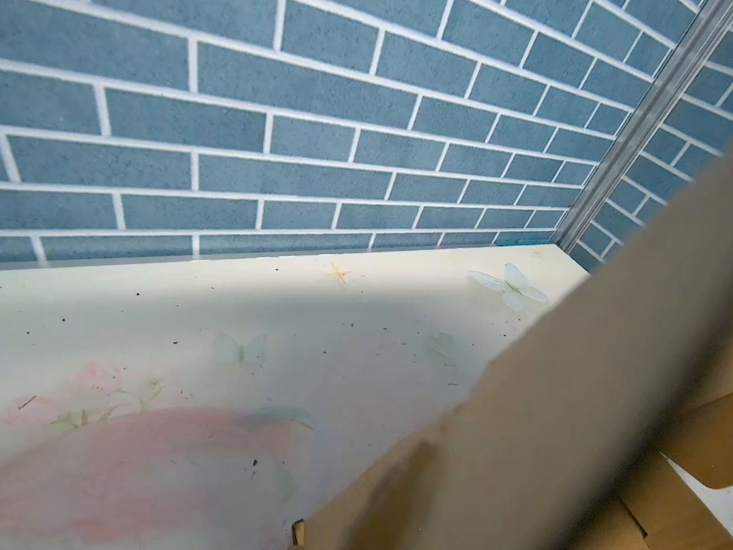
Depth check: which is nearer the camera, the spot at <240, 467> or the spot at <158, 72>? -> Closer: the spot at <240, 467>
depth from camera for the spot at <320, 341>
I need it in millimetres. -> 332 mm.
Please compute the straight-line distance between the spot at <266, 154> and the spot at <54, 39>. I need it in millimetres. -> My estimate is 157 mm.
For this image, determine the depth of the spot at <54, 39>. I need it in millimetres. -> Somewhere near 267 mm.
